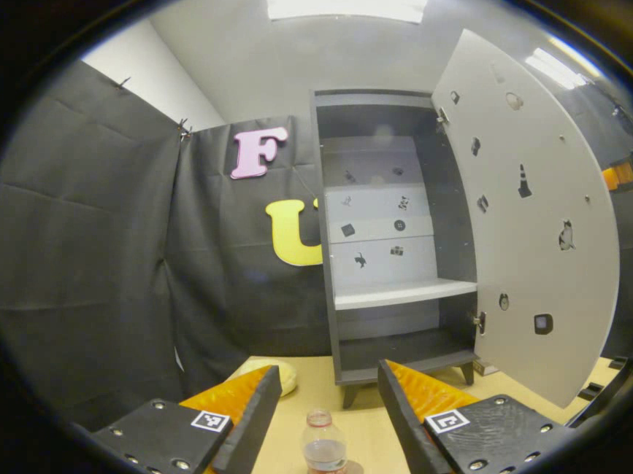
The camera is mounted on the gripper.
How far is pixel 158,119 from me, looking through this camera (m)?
approx. 0.936 metres

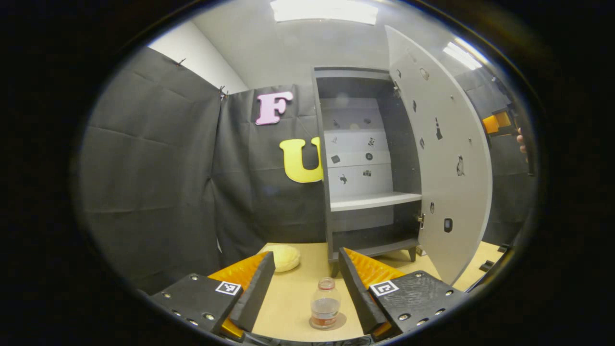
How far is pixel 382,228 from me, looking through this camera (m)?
approx. 0.657 metres

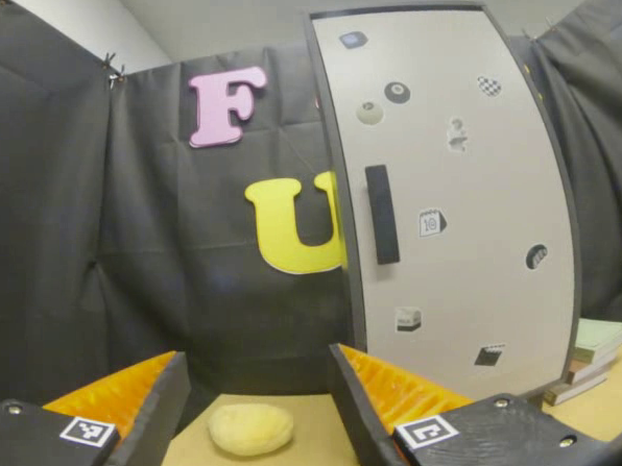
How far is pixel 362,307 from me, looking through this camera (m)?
approx. 0.442 metres

